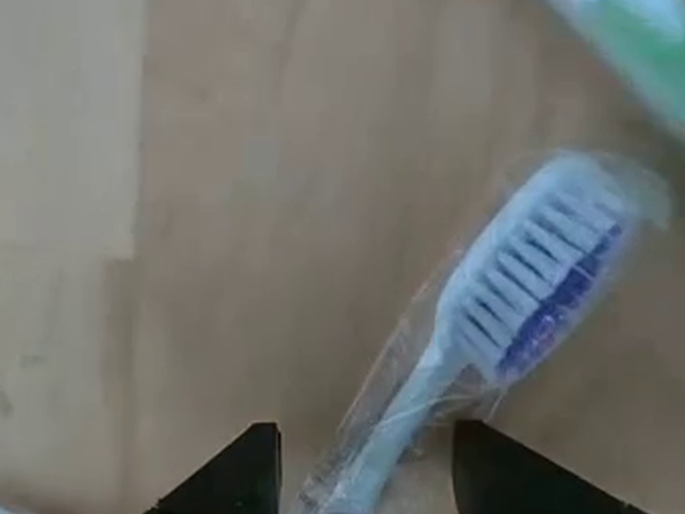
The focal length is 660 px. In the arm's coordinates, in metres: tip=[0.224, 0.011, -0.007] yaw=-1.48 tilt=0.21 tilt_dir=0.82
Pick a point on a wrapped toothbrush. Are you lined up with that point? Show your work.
Wrapped toothbrush: at (460, 395)
Where the gripper would land: (363, 439)
Gap right in the picture ≈ 0.016 m
Gap up in the picture ≈ 0.010 m
Picture right, in the arm's axes = (cos(yaw), sin(yaw)) = (cos(-1.48), sin(-1.48)) = (0.091, -0.996)
Picture up, in the arm's axes = (-sin(yaw), cos(yaw)) = (0.996, 0.091)
Move = gap right * picture right + gap up * picture up = 0.016 * (0.091, -0.996) + 0.010 * (0.996, 0.091) = (0.011, -0.015) m
Target = tip + move = (0.224, 0.011) + (0.011, -0.015) = (0.235, -0.004) m
Length of the move = sqrt(0.011^2 + (-0.015)^2) = 0.019 m
Lined up (within 0.02 m)? 0.019 < 0.02, so yes
